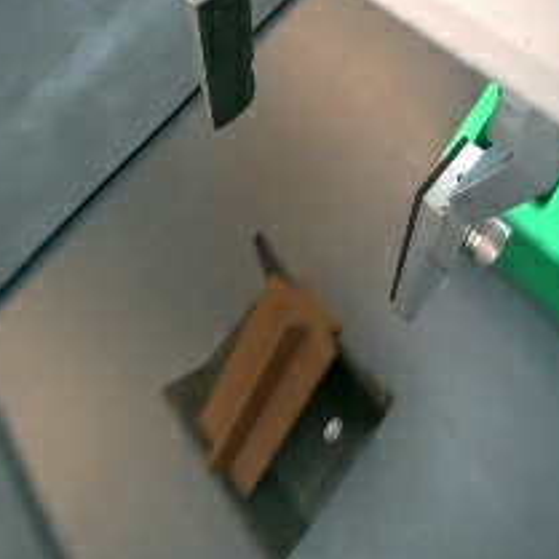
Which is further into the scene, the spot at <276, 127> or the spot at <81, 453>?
The spot at <276, 127>.

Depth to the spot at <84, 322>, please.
36.3 cm.

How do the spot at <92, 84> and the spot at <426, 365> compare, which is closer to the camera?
The spot at <426, 365>.

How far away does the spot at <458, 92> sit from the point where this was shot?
37.8 cm.

